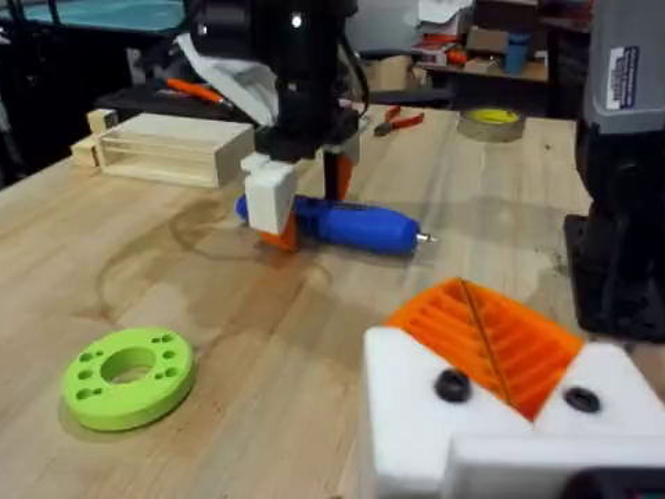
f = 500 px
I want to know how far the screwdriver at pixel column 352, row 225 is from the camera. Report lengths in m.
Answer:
0.508 m
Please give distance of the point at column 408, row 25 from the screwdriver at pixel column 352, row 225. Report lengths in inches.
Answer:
67.2 in
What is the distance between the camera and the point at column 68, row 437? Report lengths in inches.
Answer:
13.2 in
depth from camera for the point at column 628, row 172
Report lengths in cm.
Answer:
38.6 cm
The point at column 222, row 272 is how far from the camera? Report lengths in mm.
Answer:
498 mm
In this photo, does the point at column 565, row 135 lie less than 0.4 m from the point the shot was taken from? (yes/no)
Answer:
no
